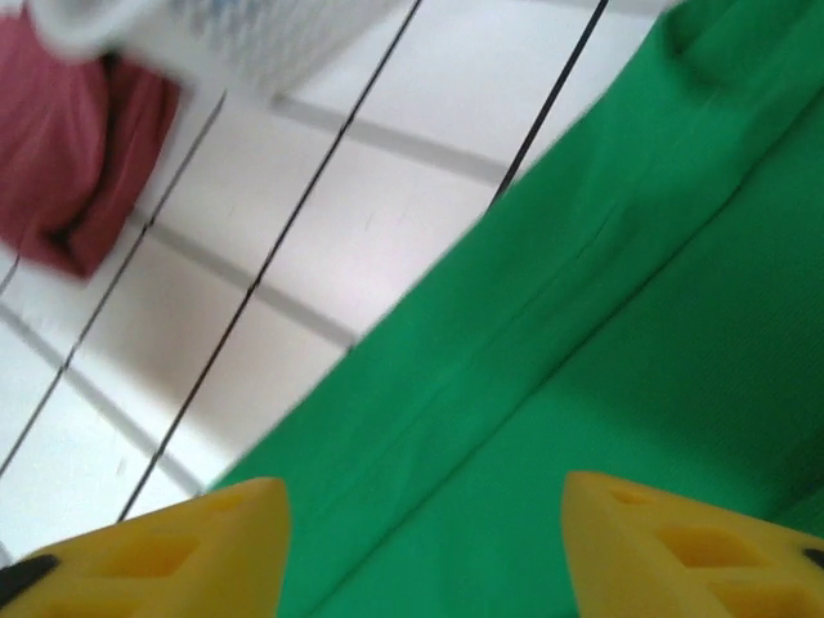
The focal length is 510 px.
Must the jaws be moved left so they line up with the white basket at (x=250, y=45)?
A. Yes
B. No
A.
Tell me the distance from the viewpoint to the white basket.
A. 44cm
B. 14cm
C. 25cm
C.
